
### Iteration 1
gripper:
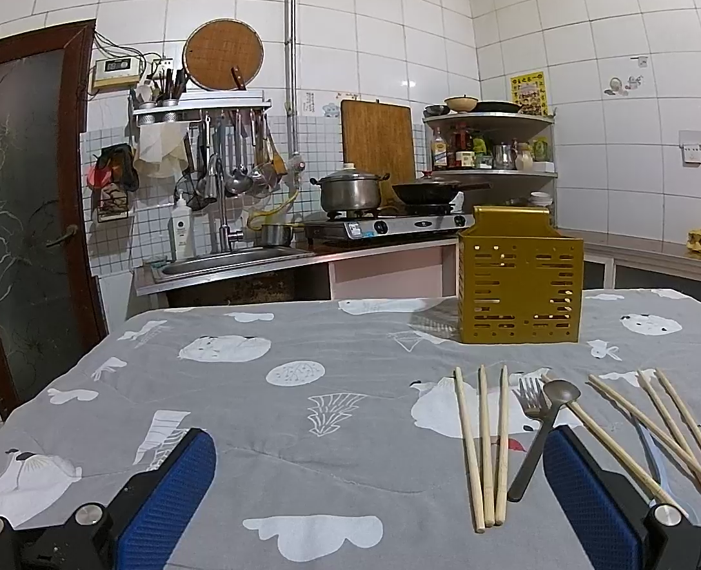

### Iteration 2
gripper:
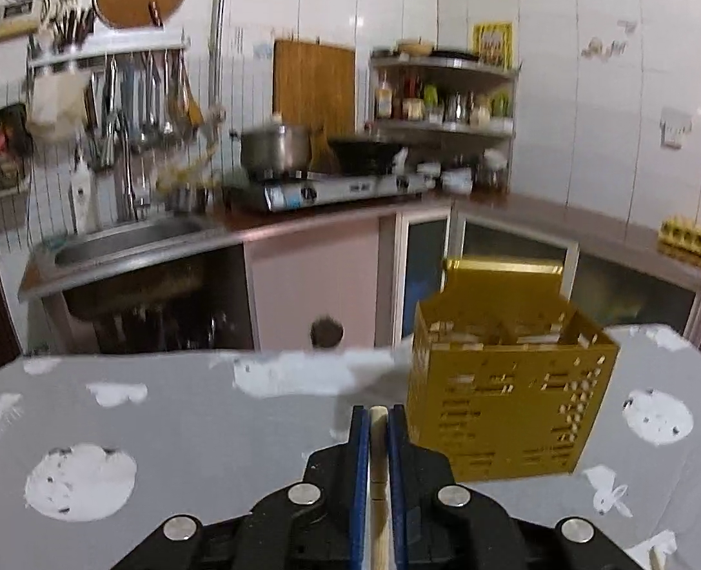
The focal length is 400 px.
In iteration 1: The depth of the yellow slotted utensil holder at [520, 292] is 44.4 cm.
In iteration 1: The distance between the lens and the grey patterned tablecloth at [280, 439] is 29.0 cm.
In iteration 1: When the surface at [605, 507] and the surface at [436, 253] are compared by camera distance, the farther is the surface at [436, 253].
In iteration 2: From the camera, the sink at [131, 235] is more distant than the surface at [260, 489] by 79.5 cm.
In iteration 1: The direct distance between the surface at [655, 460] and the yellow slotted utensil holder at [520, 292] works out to 26.8 cm.
